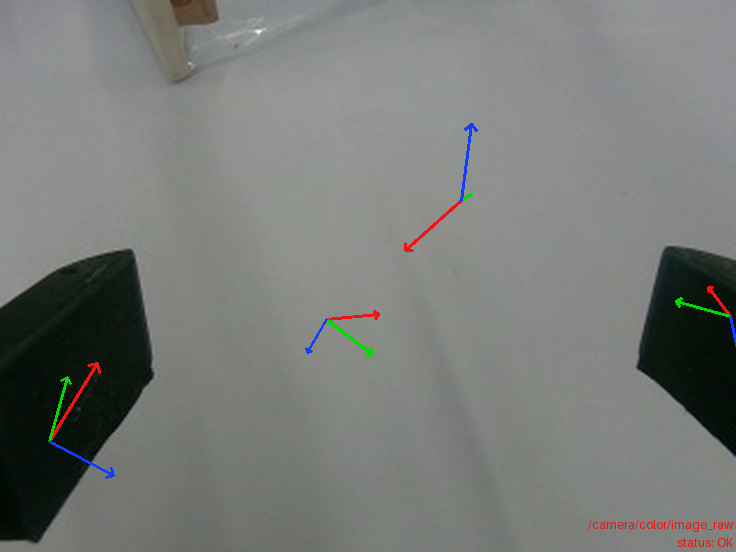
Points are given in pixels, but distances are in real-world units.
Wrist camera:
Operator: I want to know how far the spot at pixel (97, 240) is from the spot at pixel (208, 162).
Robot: 5.8 cm
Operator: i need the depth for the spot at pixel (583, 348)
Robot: 19.7 cm
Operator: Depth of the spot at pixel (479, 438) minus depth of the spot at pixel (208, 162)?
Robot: -3.2 cm
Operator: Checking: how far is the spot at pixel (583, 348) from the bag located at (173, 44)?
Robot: 21.3 cm
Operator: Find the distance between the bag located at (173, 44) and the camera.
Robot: 21.4 cm
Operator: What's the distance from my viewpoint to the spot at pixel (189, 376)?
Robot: 19.7 cm
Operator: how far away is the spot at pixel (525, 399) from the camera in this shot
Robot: 19.3 cm
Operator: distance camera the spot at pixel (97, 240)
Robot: 21.3 cm
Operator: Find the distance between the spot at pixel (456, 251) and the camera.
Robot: 20.8 cm
